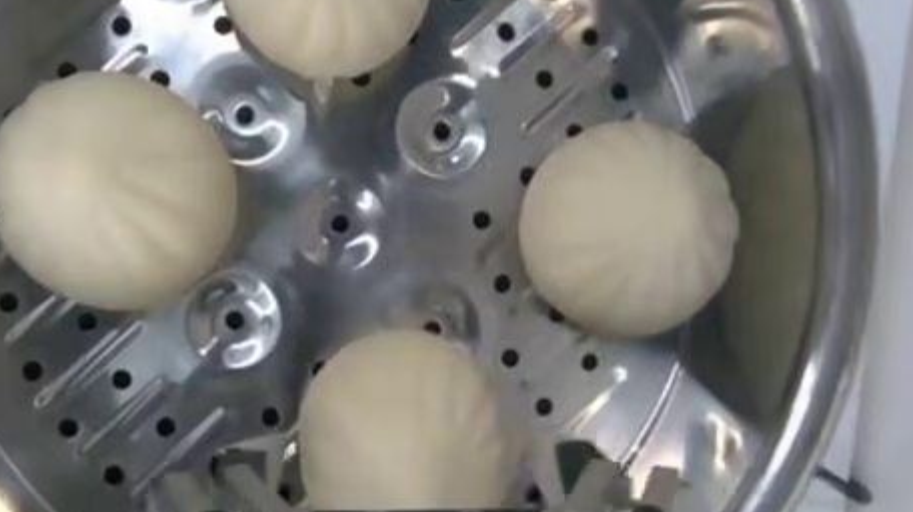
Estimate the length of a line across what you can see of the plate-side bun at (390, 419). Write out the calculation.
Real span ≈ 7.1 cm
Endpoints: (301, 419), (499, 419)
Span in the image = 499 - 301 = 198 px
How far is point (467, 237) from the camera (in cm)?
23.8
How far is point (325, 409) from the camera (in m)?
0.225
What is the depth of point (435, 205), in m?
0.237
